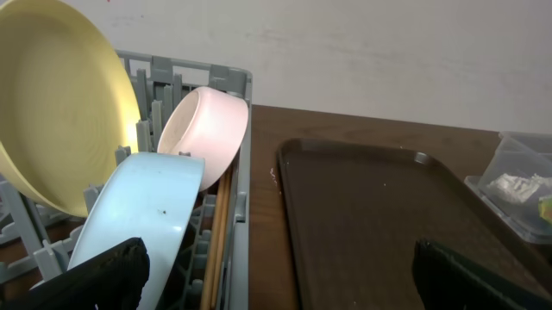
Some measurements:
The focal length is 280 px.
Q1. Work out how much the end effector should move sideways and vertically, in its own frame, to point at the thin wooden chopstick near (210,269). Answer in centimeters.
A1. Left by 5.7 cm; down by 12.0 cm.

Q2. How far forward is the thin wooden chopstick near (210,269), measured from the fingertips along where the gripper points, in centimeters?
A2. 9.9 cm.

